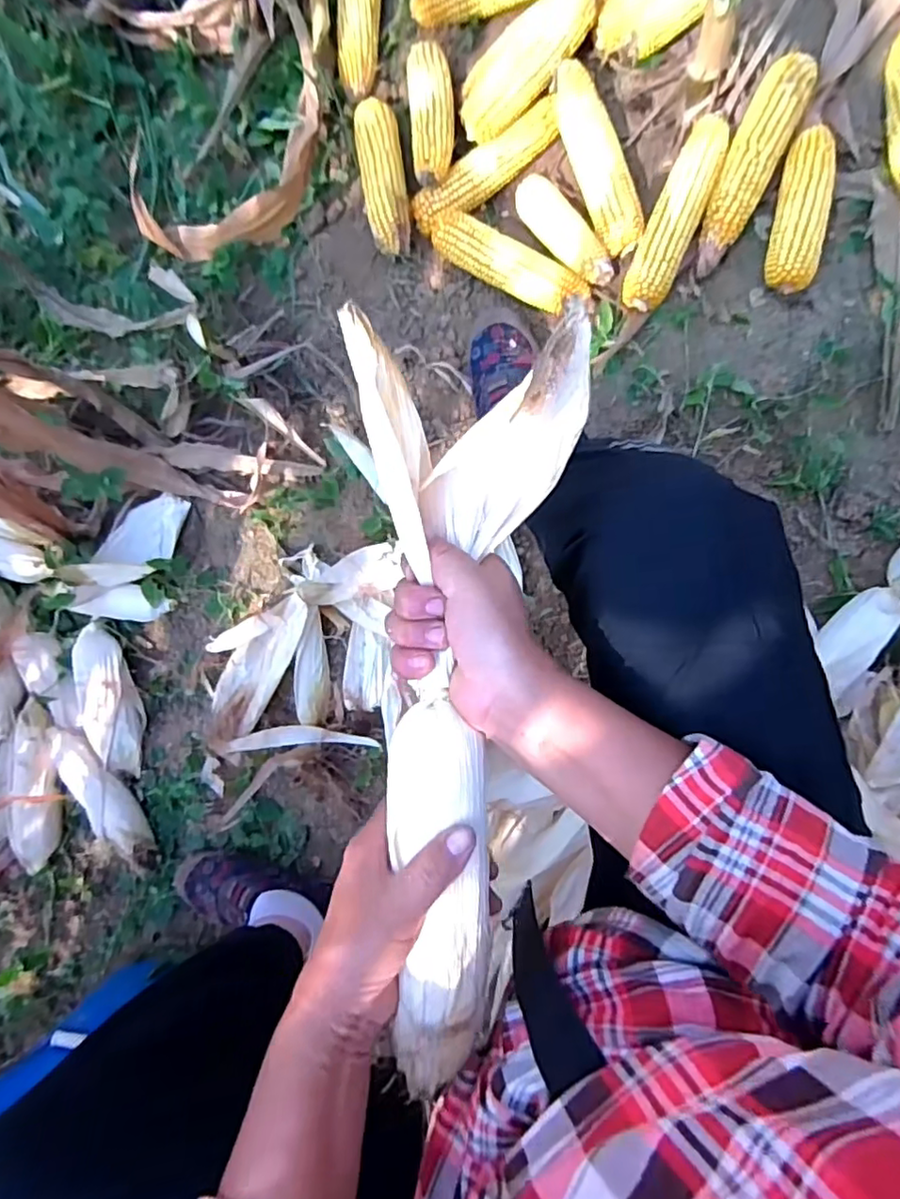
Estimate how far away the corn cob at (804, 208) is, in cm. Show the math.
Endpoints: (821, 122), (786, 293)
Actual span: about 19.0 cm
Apparent span = sqrt((821 - 786)^2 + (293 - 122)^2) = 175 px
Focal length: about 610 px
Distance from the camera = focal length * actual span / apparent span = 610 * 19.0 / 175 = 66.2 cm
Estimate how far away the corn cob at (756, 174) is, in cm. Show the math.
Endpoints: (807, 53), (696, 275)
Actual span: about 27.3 cm
Apparent span = sqrt((807 - 696)^2 + (275 - 53)^2) = 248 px
Distance from the camera = focal length * actual span / apparent span = 610 * 27.3 / 248 = 67.1 cm
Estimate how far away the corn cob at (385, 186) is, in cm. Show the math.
Endpoints: (371, 95), (395, 257)
Actual span: about 20.3 cm
Apparent span = sqrt((395 - 371)^2 + (257 - 95)^2) = 164 px
Distance from the camera = focal length * actual span / apparent span = 610 * 20.3 / 164 = 75.5 cm
